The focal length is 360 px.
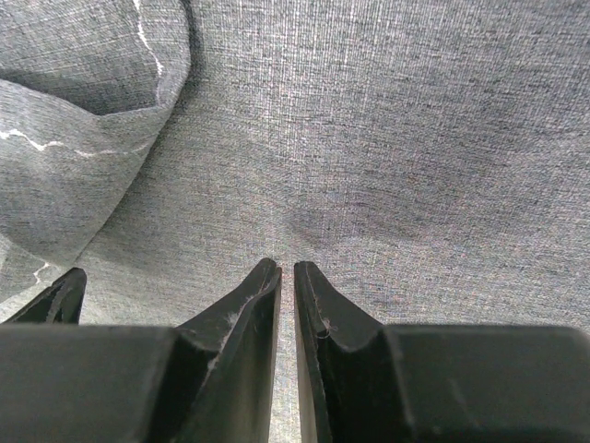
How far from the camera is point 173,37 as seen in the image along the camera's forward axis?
0.428 ft

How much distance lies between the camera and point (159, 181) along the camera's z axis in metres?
0.177

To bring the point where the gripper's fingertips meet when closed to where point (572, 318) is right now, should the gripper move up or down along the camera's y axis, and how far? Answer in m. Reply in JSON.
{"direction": "down", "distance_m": 0.025}

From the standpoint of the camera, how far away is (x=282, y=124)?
0.467 ft

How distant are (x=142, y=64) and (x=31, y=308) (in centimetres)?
11.9

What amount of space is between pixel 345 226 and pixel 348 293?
0.042m

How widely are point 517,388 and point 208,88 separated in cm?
14.0

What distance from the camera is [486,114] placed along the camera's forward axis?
0.121m

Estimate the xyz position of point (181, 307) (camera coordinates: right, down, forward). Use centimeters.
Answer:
(-7.2, 5.7, 23.2)

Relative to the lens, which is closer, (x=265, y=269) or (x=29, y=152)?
(x=265, y=269)

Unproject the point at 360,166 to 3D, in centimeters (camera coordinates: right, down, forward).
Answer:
(2.7, -2.1, 14.5)

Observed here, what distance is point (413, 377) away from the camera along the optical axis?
0.030 m

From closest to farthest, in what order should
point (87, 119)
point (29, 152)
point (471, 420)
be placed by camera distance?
point (471, 420), point (87, 119), point (29, 152)

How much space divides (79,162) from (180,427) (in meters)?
0.150

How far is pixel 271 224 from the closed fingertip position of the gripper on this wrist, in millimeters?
30

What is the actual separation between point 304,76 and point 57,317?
6.47 inches

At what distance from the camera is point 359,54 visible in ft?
0.398

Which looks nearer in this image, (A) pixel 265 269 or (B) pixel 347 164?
(A) pixel 265 269

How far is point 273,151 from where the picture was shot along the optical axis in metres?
0.150

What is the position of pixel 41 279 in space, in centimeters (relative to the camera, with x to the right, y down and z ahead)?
(-17.4, 4.2, 24.7)

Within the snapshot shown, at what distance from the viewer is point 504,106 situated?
4.65 inches

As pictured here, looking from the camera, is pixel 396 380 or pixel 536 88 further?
pixel 536 88

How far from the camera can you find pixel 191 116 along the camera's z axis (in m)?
0.152

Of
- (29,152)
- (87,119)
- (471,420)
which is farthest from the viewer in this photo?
(29,152)

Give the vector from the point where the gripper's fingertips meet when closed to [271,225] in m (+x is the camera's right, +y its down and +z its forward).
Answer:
(-0.008, -0.015, 0.025)

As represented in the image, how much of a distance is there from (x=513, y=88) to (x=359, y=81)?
0.049 meters

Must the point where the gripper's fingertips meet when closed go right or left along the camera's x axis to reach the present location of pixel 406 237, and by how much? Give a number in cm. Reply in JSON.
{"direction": "right", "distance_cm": 5.2}
